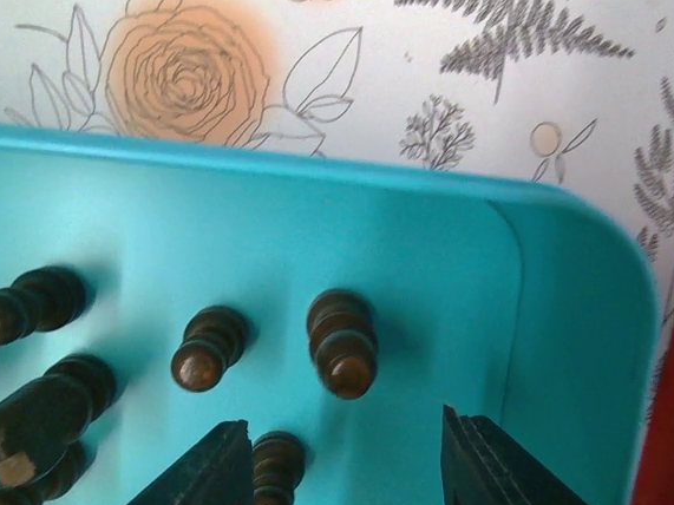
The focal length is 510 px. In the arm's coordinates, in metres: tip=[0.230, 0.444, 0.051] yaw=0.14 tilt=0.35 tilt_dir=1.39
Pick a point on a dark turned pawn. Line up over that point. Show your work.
Dark turned pawn: pixel (45, 299)
Where the gripper would land: (343, 379)
Error right in the picture: about -0.068 m
Error up in the picture: about 0.026 m
Picture right, in the arm's axes = (cos(yaw), sin(yaw)) = (cos(0.14), sin(0.14)) = (0.990, 0.140)
Picture up, in the arm's axes = (-sin(yaw), cos(yaw)) = (-0.140, 0.990)
Move = error right * picture right + error up * picture up = -0.068 * (0.990, 0.140) + 0.026 * (-0.140, 0.990) = (-0.071, 0.016) m
New position = tip + move = (0.230, 0.444) + (-0.071, 0.016) = (0.159, 0.460) m
Distance to move = sqrt((-0.071)^2 + 0.016^2) = 0.073 m
Lined up to begin with (within 0.02 m)? 0.073 >= 0.02, so no
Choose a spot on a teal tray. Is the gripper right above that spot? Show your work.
Teal tray: pixel (501, 275)
Where the gripper would land: (343, 379)
Error right in the picture: about 0.042 m
Error up in the picture: about 0.027 m
Picture right, in the arm's axes = (cos(yaw), sin(yaw)) = (cos(0.14), sin(0.14)) = (0.990, 0.140)
Picture up, in the arm's axes = (-sin(yaw), cos(yaw)) = (-0.140, 0.990)
Move = error right * picture right + error up * picture up = 0.042 * (0.990, 0.140) + 0.027 * (-0.140, 0.990) = (0.038, 0.033) m
New position = tip + move = (0.230, 0.444) + (0.038, 0.033) = (0.268, 0.477) m
Distance to move = sqrt(0.038^2 + 0.033^2) = 0.050 m
Lined up (within 0.02 m)? 0.050 >= 0.02, so no
